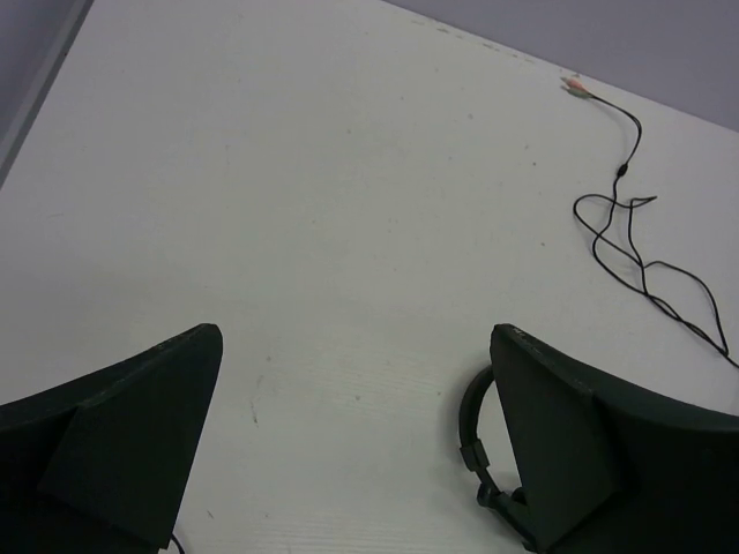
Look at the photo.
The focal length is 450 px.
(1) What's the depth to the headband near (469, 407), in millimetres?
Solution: Around 429 millimetres
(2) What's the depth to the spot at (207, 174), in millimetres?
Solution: Around 453 millimetres
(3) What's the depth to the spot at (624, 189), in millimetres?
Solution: Around 611 millimetres
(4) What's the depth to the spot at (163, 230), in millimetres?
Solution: Around 424 millimetres
